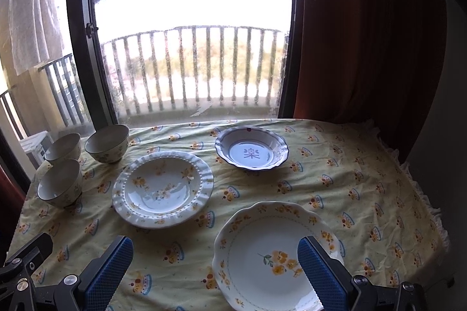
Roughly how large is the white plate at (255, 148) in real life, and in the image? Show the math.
Physical size ≈ 17.8 cm
Opposite edges: (215, 148), (288, 148)
Size in pixels = 288 - 215 = 73 px
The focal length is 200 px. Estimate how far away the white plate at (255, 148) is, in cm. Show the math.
Depth = focal length × physical size / size in pixels = 200 × 17.8 / 73 = 48.8 cm
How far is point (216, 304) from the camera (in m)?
0.252
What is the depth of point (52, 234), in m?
0.318
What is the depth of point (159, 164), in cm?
43.7
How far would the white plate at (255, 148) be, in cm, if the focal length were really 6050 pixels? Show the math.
Depth = focal length × physical size / size in pixels = 6050 × 17.8 / 73 = 1475.2 cm
